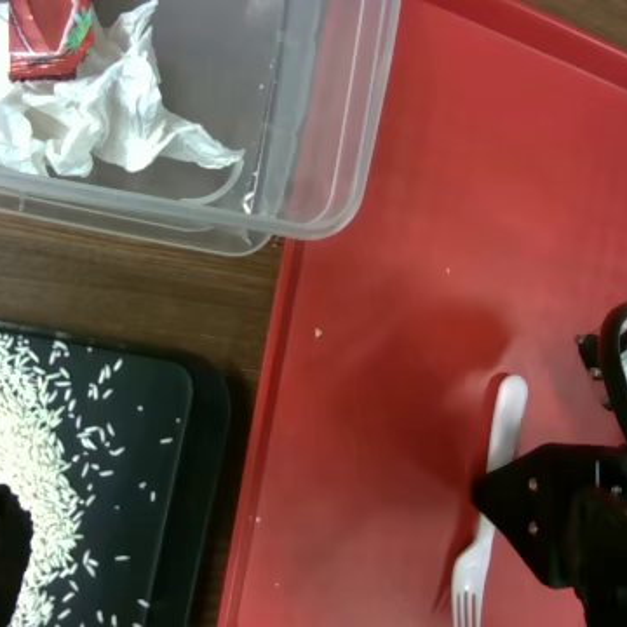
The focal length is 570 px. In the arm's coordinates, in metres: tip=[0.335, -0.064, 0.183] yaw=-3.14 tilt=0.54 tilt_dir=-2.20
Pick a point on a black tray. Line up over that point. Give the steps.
Black tray: at (168, 384)
Where the gripper would land: (164, 371)
Gap right in the picture ≈ 0.001 m
Gap up in the picture ≈ -0.006 m
Picture right, in the arm's axes = (cos(yaw), sin(yaw)) = (cos(-3.14), sin(-3.14)) = (-1.000, -0.002)
Picture up, in the arm's axes = (-sin(yaw), cos(yaw)) = (0.002, -1.000)
Move = gap right × picture right + gap up × picture up = 0.001 × (-1.000, -0.002) + (-0.006) × (0.002, -1.000) = (-0.001, 0.006) m
New position = tip + move = (0.335, -0.064) + (-0.001, 0.006) = (0.334, -0.058) m
Distance to move = √((-0.001)² + 0.006²) = 0.006 m
Lined up before moving (within 0.02 m)? 0.006 < 0.02, so yes
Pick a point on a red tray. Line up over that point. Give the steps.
Red tray: at (532, 223)
Where the gripper would land: (164, 371)
Gap right in the picture ≈ 0.221 m
Gap up in the picture ≈ 0.085 m
Picture right, in the arm's axes = (cos(yaw), sin(yaw)) = (cos(-3.14), sin(-3.14)) = (-1.000, -0.002)
Picture up, in the arm's axes = (-sin(yaw), cos(yaw)) = (0.002, -1.000)
Move = gap right × picture right + gap up × picture up = 0.221 × (-1.000, -0.002) + 0.085 × (0.002, -1.000) = (-0.221, -0.085) m
New position = tip + move = (0.335, -0.064) + (-0.221, -0.085) = (0.114, -0.149) m
Distance to move = √((-0.221)² + (-0.085)²) = 0.237 m
Lined up before moving (within 0.02 m)? 0.237 ≥ 0.02, so no
